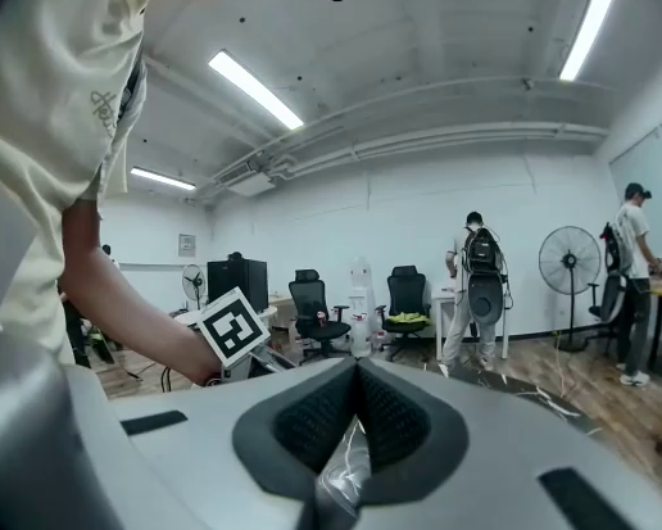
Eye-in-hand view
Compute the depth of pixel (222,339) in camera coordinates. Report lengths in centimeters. 19.4 cm
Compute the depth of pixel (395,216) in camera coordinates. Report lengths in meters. 2.652 m
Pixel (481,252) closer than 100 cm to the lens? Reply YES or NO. NO
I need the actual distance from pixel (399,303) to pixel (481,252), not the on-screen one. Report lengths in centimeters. 127.1 cm
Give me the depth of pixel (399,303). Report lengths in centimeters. 239.1 cm
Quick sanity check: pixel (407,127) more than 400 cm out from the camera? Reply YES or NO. NO
